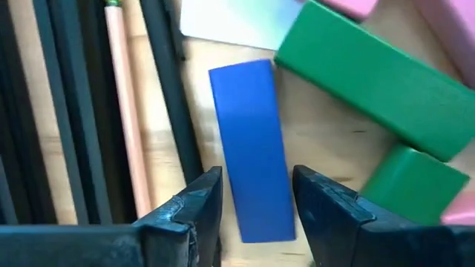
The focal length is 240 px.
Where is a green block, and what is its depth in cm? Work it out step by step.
Position in the image: (411, 99)
Edges: (365, 112), (400, 51)
Apparent size = sqrt((400 - 365)**2 + (112 - 51)**2) = 70 px
Real size ~ 2.3 cm
Depth = focal length * real size / apparent size = 240 * 2.3 / 70 = 7.9 cm
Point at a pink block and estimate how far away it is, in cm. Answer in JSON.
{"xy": [449, 14], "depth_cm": 7.8}
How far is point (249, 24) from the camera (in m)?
0.10
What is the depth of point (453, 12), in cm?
7.6
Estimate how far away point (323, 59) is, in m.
0.08
